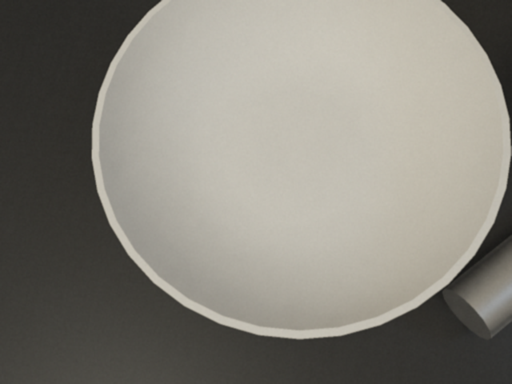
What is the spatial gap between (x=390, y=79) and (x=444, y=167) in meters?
0.05

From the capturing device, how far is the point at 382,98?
0.24 m

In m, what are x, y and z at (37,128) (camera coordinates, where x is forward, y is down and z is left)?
(0.258, -0.035, 0.119)

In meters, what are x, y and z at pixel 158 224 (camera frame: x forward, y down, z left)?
(0.215, 0.015, 0.044)

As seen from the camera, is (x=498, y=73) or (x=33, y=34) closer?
(x=498, y=73)

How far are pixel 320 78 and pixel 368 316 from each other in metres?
0.13

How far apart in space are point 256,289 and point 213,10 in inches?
5.46

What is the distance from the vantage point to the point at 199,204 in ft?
0.76

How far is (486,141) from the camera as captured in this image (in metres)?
0.20

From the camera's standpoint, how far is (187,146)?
24.1cm

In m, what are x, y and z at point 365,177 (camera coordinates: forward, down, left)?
(0.236, -0.007, -0.054)

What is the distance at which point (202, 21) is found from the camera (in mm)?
238

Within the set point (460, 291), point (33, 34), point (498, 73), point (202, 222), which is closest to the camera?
point (460, 291)

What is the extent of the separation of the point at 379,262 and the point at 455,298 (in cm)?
3.5

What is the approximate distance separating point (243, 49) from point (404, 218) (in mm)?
119

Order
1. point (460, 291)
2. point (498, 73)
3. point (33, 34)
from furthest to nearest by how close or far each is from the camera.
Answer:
point (33, 34) → point (498, 73) → point (460, 291)

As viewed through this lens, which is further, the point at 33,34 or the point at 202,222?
the point at 33,34

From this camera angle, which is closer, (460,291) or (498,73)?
(460,291)

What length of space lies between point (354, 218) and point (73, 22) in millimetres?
196

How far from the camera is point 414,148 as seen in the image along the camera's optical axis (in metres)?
0.23

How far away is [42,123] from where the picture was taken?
258 mm

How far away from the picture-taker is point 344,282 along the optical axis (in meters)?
0.21

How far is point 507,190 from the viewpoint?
234mm
